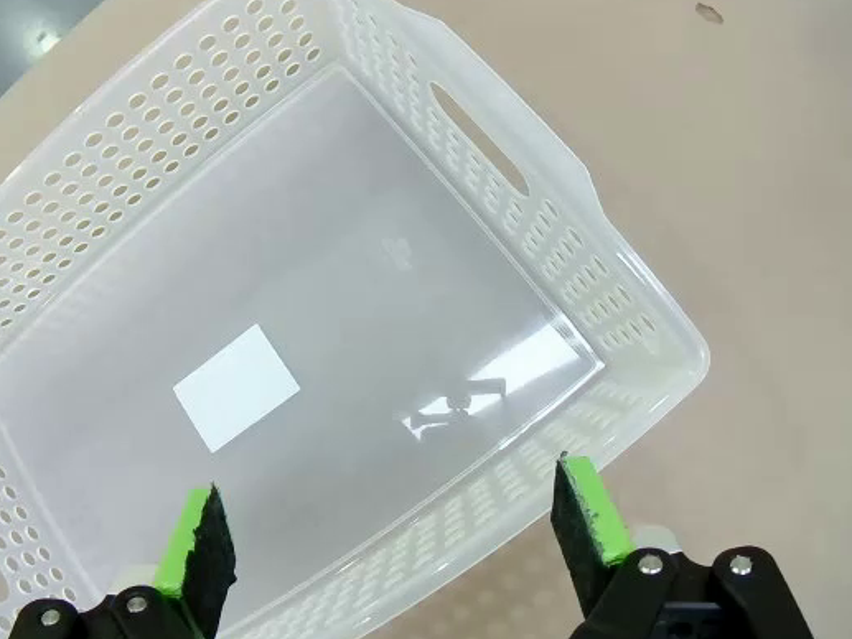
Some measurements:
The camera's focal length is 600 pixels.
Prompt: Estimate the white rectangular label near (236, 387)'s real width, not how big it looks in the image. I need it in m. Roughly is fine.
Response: 0.03 m

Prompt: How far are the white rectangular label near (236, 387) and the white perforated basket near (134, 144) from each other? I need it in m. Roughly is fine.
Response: 0.11 m

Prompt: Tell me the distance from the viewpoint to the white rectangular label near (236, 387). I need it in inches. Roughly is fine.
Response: 10 in

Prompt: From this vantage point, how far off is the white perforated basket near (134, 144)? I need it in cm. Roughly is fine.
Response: 23 cm

